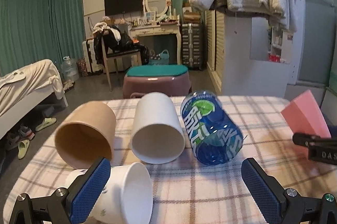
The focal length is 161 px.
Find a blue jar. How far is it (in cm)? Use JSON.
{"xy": [211, 127], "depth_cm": 18.6}
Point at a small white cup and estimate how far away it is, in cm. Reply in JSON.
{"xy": [126, 197], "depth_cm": 11.7}
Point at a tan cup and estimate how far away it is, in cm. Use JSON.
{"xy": [86, 133], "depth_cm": 25.6}
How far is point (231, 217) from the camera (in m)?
0.141
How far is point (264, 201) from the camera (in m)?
0.069
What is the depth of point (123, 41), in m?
1.606
